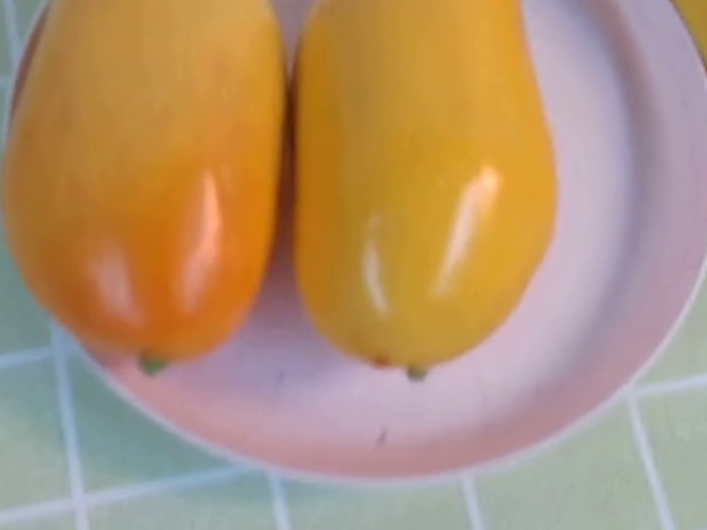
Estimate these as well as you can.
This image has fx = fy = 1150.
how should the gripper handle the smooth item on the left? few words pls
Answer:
gently, grip around the sides
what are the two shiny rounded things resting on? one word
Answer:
plate
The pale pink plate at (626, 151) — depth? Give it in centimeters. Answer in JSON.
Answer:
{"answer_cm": 32.3}
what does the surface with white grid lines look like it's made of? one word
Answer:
fabric
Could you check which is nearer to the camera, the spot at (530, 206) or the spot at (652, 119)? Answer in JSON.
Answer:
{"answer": "spot at (530, 206)"}
